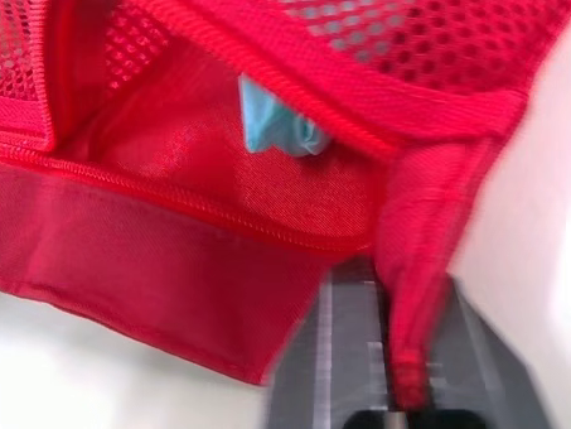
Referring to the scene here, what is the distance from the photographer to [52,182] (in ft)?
0.421

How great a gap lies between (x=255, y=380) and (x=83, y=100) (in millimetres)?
79

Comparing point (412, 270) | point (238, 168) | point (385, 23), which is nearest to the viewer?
point (412, 270)

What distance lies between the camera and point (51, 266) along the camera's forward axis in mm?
117

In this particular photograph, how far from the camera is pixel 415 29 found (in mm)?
92

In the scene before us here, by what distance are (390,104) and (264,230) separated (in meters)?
0.044

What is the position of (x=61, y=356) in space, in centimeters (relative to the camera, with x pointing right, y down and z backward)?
(-5.5, 3.5, -12.3)

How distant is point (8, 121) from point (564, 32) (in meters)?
0.137

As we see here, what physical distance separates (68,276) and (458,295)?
8.7cm

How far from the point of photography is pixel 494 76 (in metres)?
0.088

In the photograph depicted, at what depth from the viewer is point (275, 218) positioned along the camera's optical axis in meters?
0.114

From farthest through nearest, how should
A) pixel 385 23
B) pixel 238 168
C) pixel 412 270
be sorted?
pixel 238 168
pixel 385 23
pixel 412 270

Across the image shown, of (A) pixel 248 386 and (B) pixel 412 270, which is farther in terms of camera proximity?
(A) pixel 248 386

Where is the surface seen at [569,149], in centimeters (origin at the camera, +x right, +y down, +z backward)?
(6.5, -1.5, -10.8)

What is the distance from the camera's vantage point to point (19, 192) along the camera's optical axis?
0.130 m

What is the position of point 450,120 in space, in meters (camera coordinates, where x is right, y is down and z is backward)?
(0.028, -0.016, -0.081)

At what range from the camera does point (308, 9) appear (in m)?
0.090

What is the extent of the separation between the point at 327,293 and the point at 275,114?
0.151 ft

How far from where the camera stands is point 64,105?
0.123 metres

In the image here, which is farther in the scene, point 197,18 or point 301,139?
point 301,139

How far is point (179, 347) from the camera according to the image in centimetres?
10.3

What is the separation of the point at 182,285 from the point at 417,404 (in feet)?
0.208
